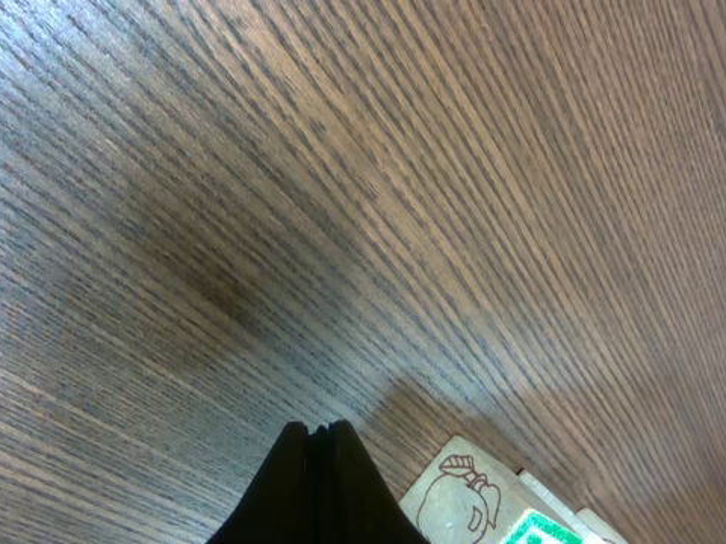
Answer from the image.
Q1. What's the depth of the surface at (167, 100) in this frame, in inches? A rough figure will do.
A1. Somewhere near 3 in.

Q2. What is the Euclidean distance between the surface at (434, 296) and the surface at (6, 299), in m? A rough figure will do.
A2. About 0.09 m.

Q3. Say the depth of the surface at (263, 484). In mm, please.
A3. That's 67 mm.

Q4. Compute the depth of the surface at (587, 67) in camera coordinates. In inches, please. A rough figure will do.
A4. Depth: 5 in.

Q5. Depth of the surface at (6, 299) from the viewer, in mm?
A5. Around 83 mm.

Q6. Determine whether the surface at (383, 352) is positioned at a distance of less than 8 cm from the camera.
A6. no

